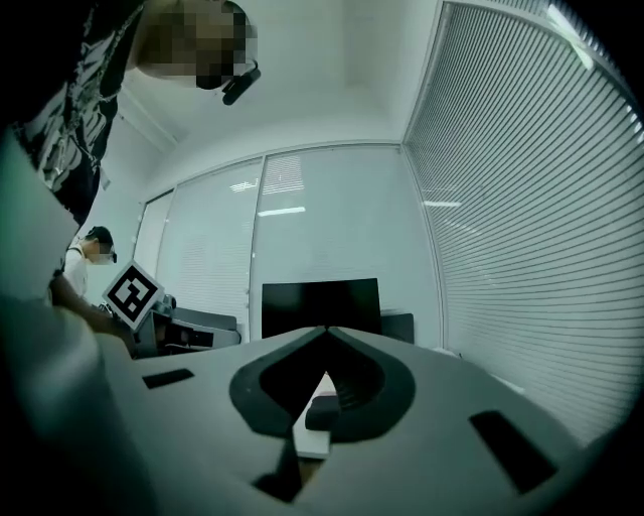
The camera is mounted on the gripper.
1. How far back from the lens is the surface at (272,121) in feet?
4.9 ft
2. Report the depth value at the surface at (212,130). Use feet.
5.5 ft
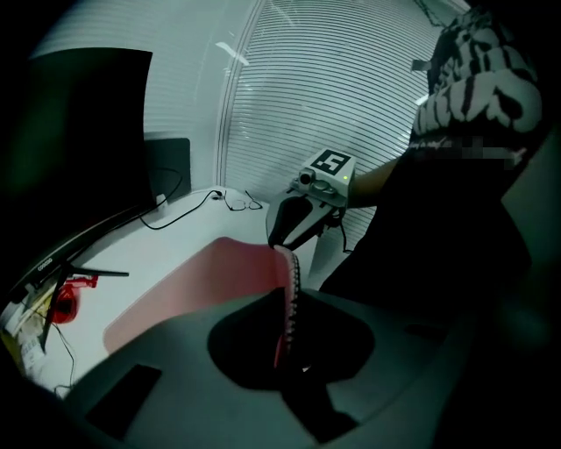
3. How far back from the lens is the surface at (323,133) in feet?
1.6 ft
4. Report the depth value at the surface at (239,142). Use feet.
2.0 ft
